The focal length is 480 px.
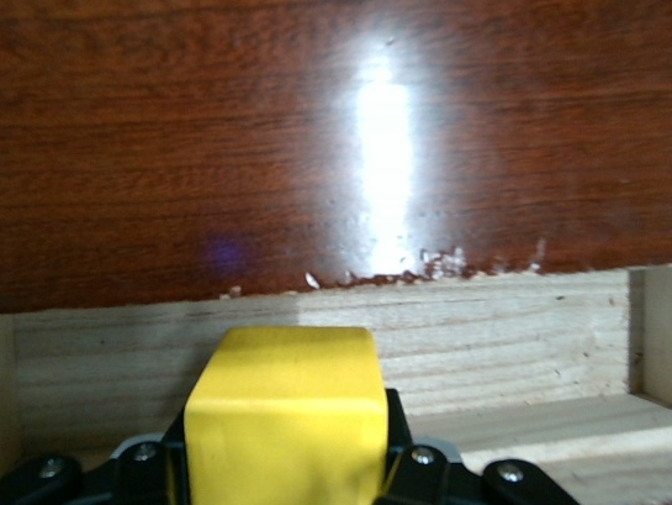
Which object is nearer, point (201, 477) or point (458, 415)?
point (201, 477)

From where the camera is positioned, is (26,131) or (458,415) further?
(458,415)

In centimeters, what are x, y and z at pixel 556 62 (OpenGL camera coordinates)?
(6.6, 5.7, -14.1)

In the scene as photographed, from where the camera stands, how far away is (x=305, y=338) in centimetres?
15.8

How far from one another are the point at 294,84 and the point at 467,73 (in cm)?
5.1

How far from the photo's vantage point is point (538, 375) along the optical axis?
248 mm

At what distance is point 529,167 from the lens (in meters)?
0.141

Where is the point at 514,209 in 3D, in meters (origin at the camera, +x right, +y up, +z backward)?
(0.053, 0.013, -0.141)

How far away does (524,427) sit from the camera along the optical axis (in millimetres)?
224

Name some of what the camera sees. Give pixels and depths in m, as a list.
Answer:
- block [285, 416]: 0.119 m

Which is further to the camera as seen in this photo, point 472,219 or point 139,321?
point 139,321

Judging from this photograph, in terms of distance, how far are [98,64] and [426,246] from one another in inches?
3.96

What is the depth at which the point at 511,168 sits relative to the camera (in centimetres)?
14.0

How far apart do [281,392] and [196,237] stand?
0.152 feet

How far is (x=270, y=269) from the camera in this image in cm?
13.0

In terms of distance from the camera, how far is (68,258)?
0.122 metres

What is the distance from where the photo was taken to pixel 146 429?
21.8 centimetres

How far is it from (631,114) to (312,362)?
0.406 feet
